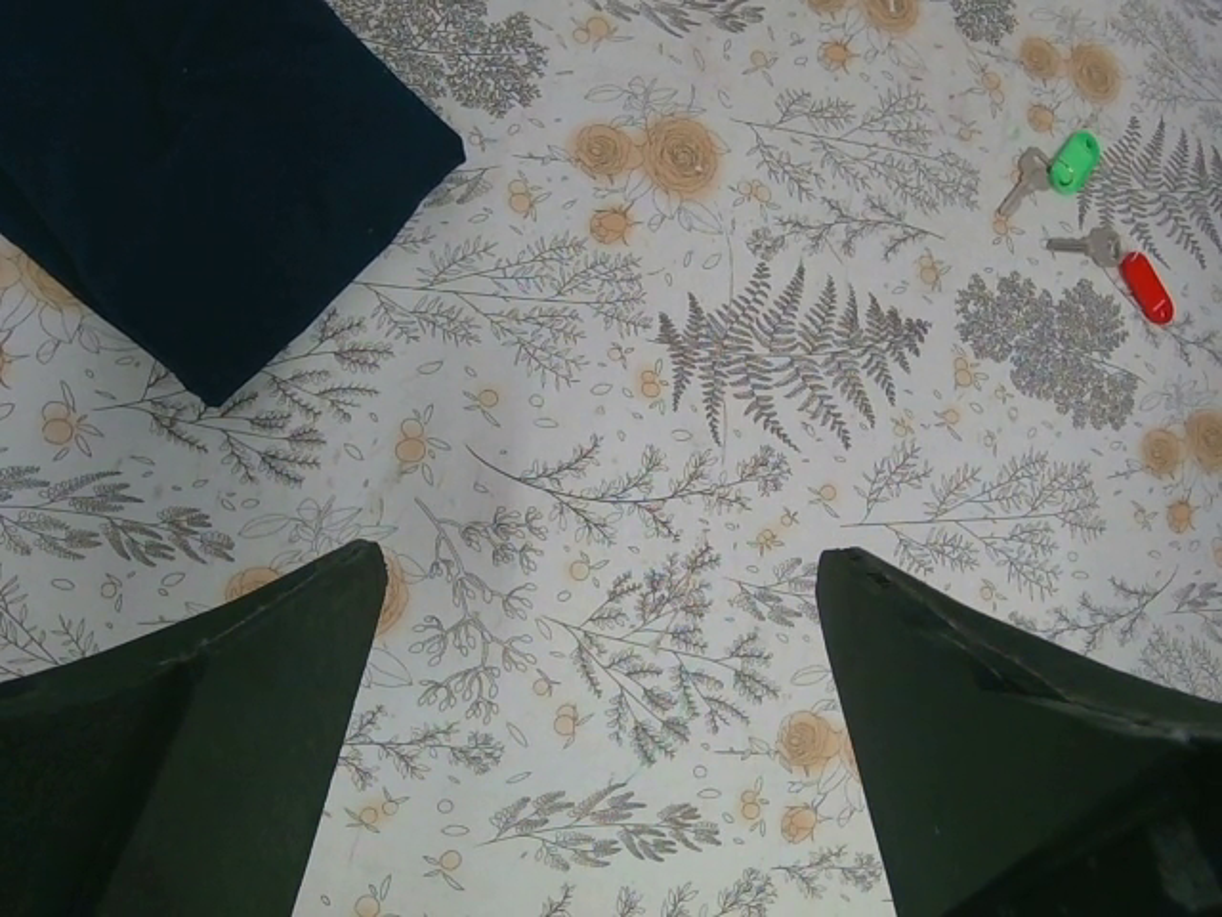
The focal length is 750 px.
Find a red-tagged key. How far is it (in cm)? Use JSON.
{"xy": [1138, 276], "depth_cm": 44.2}
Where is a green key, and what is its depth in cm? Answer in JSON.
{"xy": [1072, 167], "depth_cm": 43.9}
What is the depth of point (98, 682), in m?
0.077
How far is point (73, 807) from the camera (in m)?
0.065
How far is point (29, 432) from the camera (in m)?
0.294
